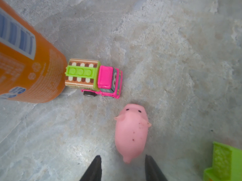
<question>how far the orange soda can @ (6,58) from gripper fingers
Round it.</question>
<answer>Around 4 in.</answer>
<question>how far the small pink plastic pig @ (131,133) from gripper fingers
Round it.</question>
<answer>Around 1 in.</answer>
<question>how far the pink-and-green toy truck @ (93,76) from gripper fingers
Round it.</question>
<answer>Around 3 in.</answer>
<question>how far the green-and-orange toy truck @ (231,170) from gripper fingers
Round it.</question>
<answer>Around 3 in.</answer>
